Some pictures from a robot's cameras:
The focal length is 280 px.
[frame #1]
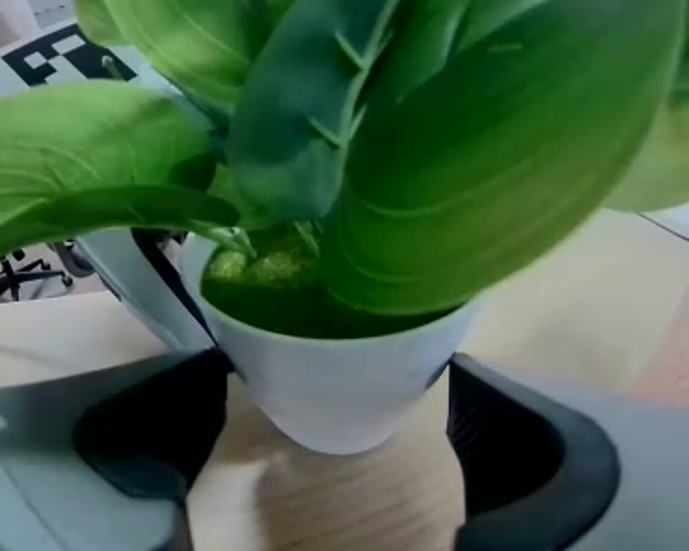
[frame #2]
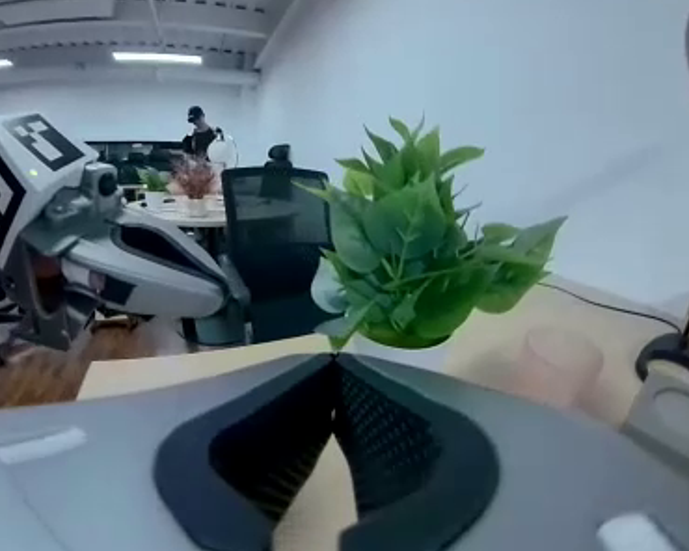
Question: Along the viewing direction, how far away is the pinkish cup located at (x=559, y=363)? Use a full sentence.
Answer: The image puts the pinkish cup located at (x=559, y=363) at a depth of 21.5 centimetres.

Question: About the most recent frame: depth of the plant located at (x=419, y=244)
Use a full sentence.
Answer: The distance from the camera to the plant located at (x=419, y=244) is 21.2 centimetres.

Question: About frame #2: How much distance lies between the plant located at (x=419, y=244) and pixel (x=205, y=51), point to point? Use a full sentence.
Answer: The segment joining the plant located at (x=419, y=244) and pixel (x=205, y=51) has a length of 509.2 centimetres.

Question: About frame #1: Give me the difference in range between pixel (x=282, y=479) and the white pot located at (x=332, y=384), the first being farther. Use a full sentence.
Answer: Along the depth axis, pixel (x=282, y=479) lies beyond the white pot located at (x=332, y=384) by 4.9 centimetres.

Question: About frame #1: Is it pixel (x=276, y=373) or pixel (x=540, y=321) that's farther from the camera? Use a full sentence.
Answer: In terms of distance to the camera, between pixel (x=276, y=373) and pixel (x=540, y=321) the larger belongs to pixel (x=540, y=321).

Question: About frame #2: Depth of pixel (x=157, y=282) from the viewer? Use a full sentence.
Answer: The distance from the camera to pixel (x=157, y=282) is 15.9 centimetres.

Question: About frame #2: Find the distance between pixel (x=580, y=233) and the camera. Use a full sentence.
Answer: The distance from the camera to pixel (x=580, y=233) is 59.8 centimetres.

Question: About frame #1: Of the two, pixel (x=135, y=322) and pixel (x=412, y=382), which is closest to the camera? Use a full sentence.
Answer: Weighing pixel (x=135, y=322) against pixel (x=412, y=382) for camera distance, the nearer is pixel (x=412, y=382).

